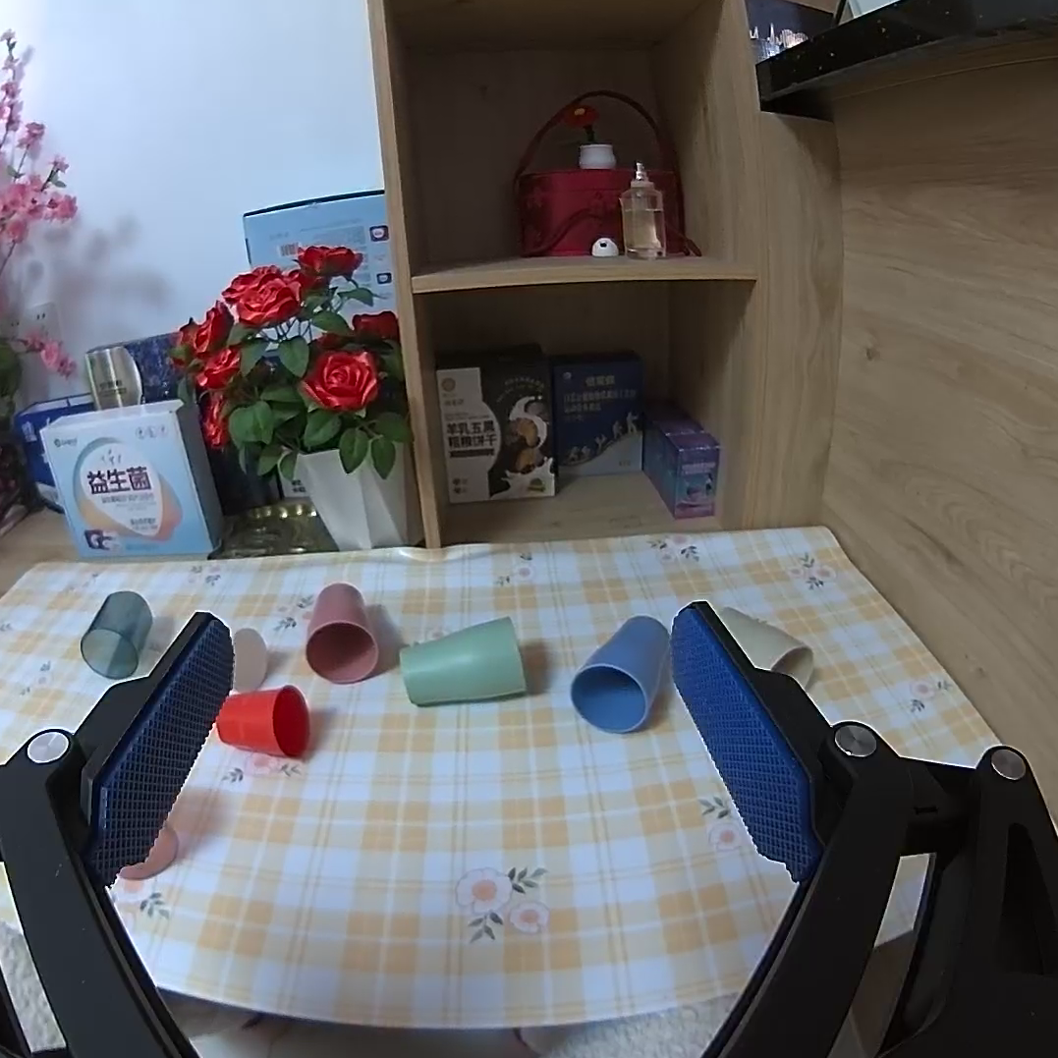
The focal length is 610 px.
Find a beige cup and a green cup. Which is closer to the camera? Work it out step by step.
Beige cup: pixel (769, 648), depth ≈ 44.1 cm
Green cup: pixel (464, 666), depth ≈ 50.1 cm
Compare the depths: 44.1 < 50.1
Answer: beige cup
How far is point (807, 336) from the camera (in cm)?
63.6
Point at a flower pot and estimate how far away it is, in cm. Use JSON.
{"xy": [365, 511], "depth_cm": 75.8}
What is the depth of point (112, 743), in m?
0.071
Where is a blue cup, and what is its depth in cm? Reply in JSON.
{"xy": [622, 701], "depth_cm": 49.0}
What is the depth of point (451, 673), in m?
0.501
